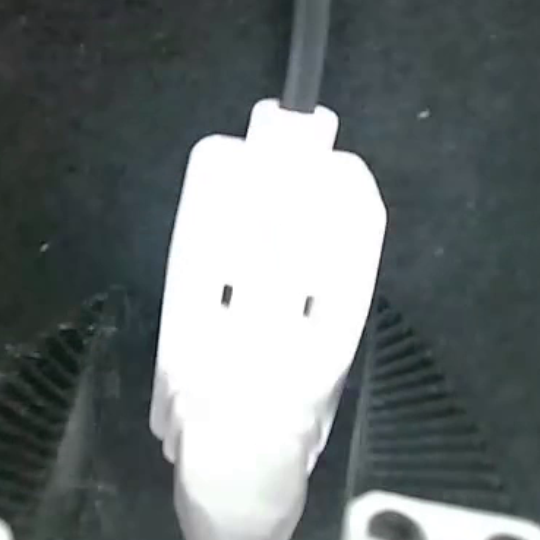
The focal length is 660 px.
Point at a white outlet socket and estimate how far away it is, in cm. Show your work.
Position in the image: (267, 278)
Opposite edges: (160, 326), (350, 364)
Apparent size = sqrt((350 - 160)^2 + (364 - 326)^2) = 194 px
Actual size ≈ 3.0 cm
Distance from the camera = focal length * actual size / apparent size = 660 * 3.0 / 194 = 10.2 cm
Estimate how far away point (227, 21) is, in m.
0.099
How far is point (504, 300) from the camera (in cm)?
11.8
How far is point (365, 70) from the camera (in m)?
0.102
